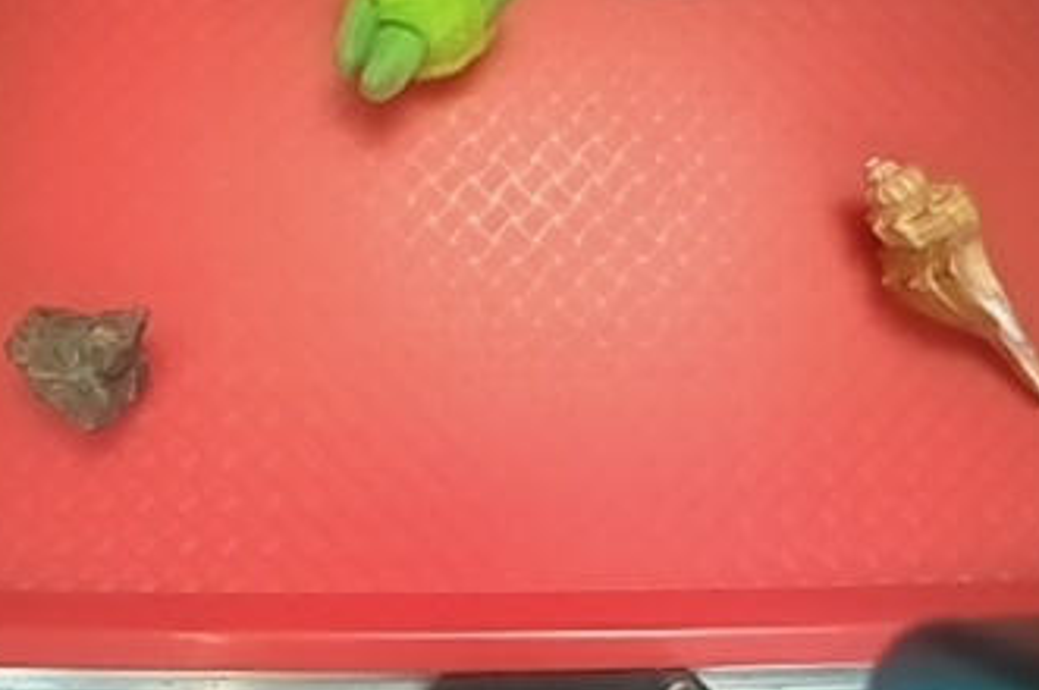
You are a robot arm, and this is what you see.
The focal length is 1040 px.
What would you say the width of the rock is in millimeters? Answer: 32
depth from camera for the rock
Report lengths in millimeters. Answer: 257
